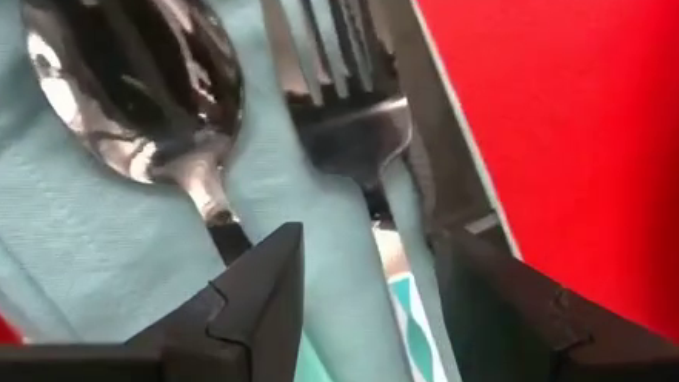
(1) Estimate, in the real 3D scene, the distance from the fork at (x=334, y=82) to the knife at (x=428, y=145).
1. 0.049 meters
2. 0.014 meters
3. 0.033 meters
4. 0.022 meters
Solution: 3
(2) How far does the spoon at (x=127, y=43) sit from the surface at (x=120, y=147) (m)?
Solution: 0.023 meters.
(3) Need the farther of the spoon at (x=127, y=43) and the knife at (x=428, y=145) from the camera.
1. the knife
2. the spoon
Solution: 1
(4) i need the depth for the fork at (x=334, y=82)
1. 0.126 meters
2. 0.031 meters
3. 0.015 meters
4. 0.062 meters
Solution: 1
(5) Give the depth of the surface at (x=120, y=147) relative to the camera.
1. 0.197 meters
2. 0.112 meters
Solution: 2
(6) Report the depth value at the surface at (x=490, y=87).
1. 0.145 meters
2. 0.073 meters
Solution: 1
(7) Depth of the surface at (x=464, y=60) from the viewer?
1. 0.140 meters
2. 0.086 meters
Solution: 1
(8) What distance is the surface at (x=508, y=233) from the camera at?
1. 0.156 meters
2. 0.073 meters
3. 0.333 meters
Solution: 1
